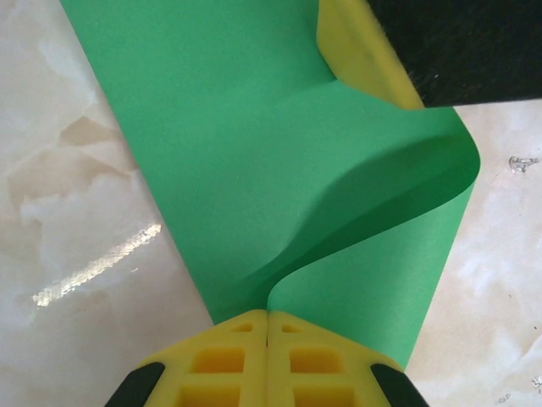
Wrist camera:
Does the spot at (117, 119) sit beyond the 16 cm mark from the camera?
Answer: no
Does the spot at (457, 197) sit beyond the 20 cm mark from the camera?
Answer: no
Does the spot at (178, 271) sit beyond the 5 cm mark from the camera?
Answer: yes
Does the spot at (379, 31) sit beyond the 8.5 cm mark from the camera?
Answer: no
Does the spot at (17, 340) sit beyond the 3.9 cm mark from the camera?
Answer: yes
